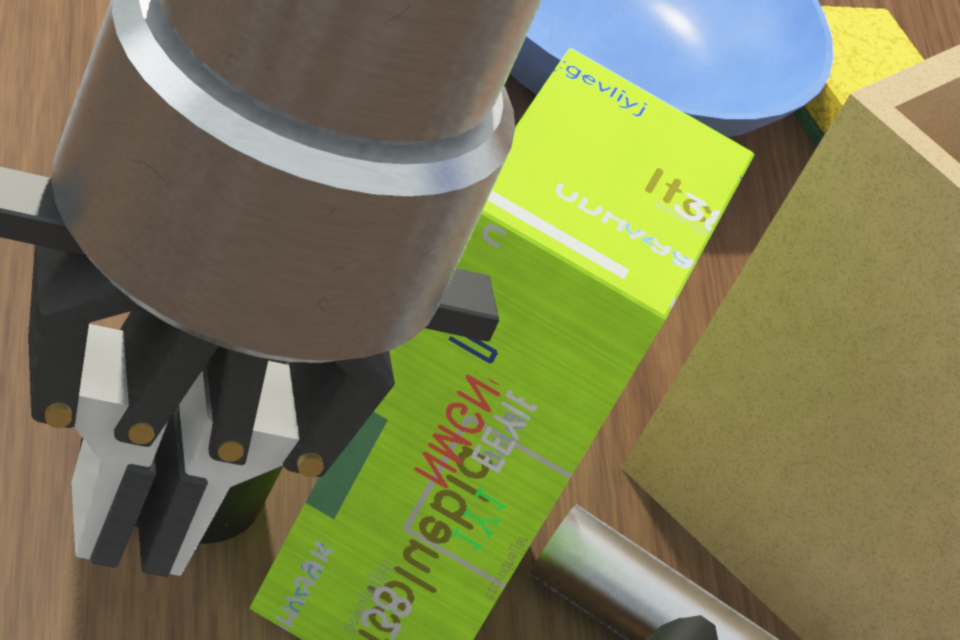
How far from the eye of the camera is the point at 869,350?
99.1 centimetres

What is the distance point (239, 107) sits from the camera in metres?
0.50

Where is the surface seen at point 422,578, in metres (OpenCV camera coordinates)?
(-0.017, 0.075, 0.921)

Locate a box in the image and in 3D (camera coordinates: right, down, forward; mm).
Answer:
(520, 398), at (11, 22, 876)

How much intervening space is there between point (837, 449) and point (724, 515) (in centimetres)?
5.5

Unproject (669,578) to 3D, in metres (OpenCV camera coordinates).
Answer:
(0.060, 0.082, 0.996)

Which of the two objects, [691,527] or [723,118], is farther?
[723,118]

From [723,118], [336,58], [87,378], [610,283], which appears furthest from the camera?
[723,118]

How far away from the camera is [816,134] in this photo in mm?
1264

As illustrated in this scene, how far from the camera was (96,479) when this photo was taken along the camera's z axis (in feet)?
1.85

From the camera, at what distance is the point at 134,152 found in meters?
0.51

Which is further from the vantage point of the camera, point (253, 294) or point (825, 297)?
point (825, 297)

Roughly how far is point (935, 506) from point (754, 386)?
7.3 centimetres

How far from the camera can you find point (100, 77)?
515 millimetres

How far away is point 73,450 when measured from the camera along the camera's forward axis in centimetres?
96.9

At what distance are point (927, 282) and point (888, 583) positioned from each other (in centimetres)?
10.5

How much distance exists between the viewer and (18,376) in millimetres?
983

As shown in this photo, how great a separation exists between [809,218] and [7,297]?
0.26 meters
